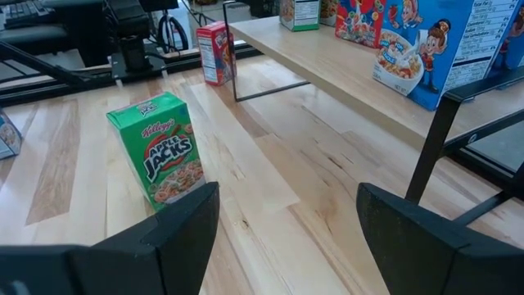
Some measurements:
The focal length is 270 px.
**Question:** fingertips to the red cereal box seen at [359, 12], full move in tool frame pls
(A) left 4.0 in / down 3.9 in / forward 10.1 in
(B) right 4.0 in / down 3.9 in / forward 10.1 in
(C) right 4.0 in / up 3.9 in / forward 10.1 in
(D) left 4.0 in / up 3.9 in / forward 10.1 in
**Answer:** C

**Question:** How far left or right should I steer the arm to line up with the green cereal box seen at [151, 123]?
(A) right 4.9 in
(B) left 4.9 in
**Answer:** B

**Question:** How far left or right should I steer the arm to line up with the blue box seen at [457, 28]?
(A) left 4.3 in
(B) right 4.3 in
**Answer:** B

